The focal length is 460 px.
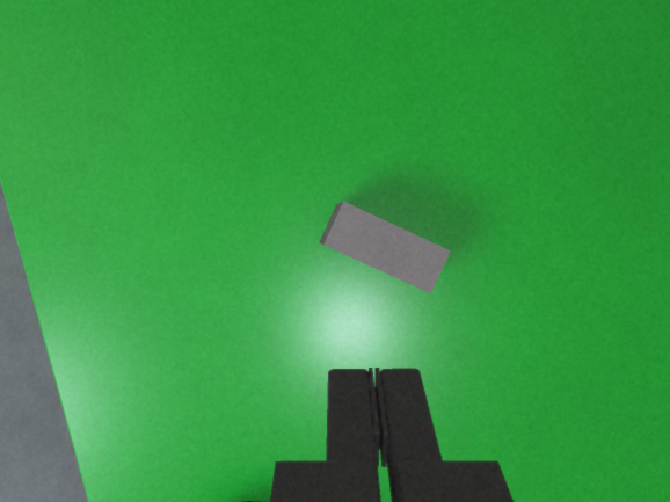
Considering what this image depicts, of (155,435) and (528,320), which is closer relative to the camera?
(155,435)

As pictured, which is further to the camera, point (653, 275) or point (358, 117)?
point (653, 275)

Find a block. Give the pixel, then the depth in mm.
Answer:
[384,246], 277 mm

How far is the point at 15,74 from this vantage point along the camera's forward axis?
0.293 meters

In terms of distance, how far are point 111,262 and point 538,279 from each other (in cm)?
29.9

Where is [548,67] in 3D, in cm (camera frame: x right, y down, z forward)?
(15.1, -12.9, 32.6)

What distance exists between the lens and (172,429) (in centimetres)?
31.5

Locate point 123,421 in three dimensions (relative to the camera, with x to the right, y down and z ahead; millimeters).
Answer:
(-146, 117, 312)

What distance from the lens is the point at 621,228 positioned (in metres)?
0.338

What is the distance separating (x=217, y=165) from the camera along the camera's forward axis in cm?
30.8

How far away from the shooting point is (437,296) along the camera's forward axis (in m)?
0.328

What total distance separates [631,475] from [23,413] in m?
0.711

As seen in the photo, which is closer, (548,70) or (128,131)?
(128,131)

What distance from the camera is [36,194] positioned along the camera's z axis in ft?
0.977

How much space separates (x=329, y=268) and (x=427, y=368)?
0.101m

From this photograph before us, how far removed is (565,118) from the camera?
0.329 meters

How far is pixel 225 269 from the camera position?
312mm

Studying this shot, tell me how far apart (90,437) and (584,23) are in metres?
0.449
